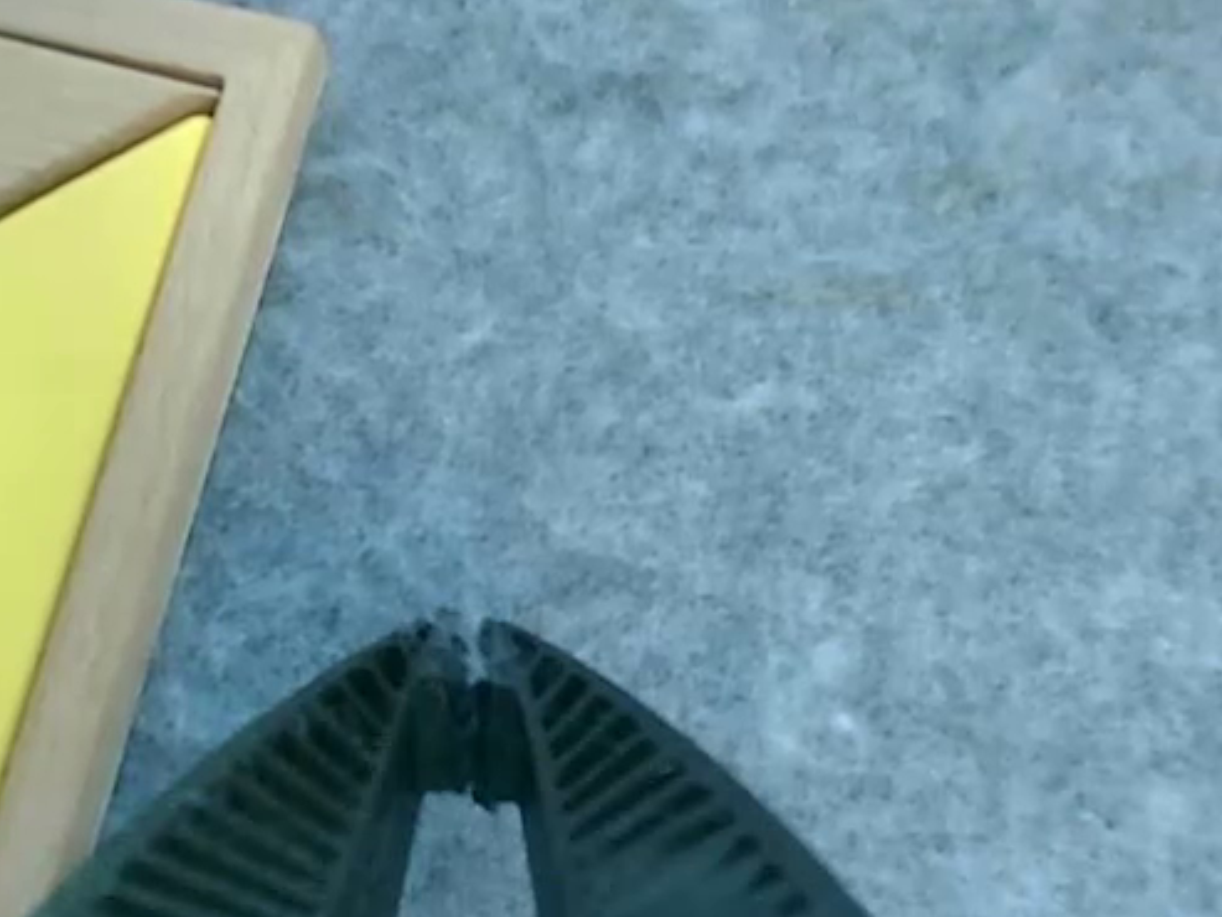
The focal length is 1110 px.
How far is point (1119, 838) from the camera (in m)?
0.131
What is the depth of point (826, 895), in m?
0.084
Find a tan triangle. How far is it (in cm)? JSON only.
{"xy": [23, 117], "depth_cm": 14.2}
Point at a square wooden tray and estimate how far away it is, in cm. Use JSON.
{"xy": [259, 60], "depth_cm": 14.3}
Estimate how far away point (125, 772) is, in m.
0.135
